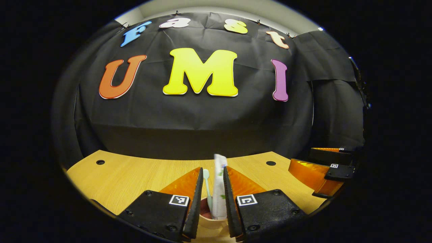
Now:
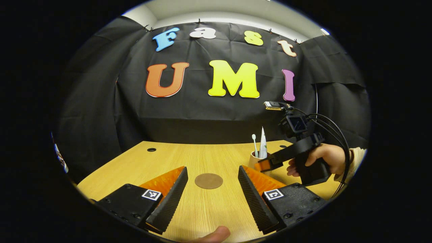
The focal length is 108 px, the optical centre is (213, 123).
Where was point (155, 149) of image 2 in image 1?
[104, 161]
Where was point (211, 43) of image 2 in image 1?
[180, 31]
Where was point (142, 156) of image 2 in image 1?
[89, 169]
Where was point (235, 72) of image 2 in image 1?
[204, 61]
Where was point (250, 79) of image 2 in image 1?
[224, 70]
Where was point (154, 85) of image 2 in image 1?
[106, 84]
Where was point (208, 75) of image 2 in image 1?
[166, 67]
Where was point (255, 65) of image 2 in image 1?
[233, 53]
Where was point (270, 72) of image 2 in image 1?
[254, 63]
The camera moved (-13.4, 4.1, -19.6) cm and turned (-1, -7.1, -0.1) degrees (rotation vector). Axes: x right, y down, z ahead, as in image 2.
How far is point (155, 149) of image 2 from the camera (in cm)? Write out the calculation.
Match in image 1: (104, 161)
Lens distortion: too large to triangulate
Estimated depth ≈ 48.7 cm
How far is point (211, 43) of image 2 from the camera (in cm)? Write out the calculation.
Match in image 1: (180, 31)
Lens distortion: too large to triangulate
Estimated depth ≈ 59.3 cm
